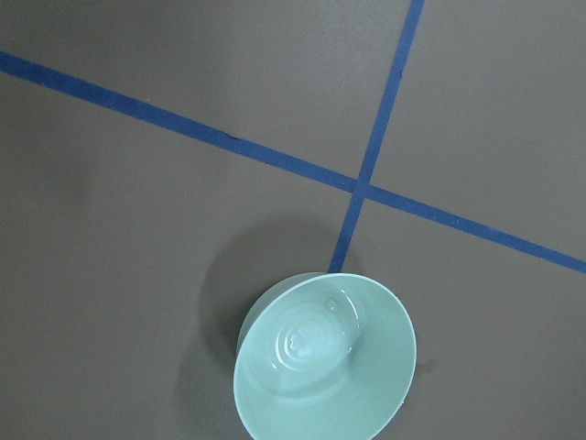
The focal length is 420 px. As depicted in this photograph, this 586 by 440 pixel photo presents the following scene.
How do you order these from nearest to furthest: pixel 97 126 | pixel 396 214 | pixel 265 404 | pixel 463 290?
pixel 97 126 < pixel 265 404 < pixel 396 214 < pixel 463 290

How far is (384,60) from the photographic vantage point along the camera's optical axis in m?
0.29

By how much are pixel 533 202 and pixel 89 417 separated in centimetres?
35.8

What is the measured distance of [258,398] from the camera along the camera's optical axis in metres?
0.27

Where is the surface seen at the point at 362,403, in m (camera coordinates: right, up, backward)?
(0.047, -0.123, -0.288)

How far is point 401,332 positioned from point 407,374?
0.091 ft

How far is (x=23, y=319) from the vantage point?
23.9cm

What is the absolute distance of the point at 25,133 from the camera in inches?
8.91

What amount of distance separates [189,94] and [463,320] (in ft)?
0.87

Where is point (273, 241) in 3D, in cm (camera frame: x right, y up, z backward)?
(-1.3, -1.3, -27.9)

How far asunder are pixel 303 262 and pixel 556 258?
0.755 feet

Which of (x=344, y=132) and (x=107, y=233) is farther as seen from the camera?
(x=344, y=132)

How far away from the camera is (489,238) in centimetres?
33.7

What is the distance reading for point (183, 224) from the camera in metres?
0.26

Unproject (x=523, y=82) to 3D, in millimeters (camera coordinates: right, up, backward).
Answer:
(176, 106, -325)

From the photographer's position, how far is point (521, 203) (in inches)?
13.44

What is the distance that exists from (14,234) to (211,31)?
159mm

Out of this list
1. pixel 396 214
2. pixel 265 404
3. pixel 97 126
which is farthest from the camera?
pixel 396 214

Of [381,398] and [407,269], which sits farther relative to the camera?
[407,269]

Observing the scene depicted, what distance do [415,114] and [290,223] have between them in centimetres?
11.8

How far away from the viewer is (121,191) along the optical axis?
246 mm

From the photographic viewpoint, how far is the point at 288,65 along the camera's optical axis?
0.872 ft

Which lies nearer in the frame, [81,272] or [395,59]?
[81,272]
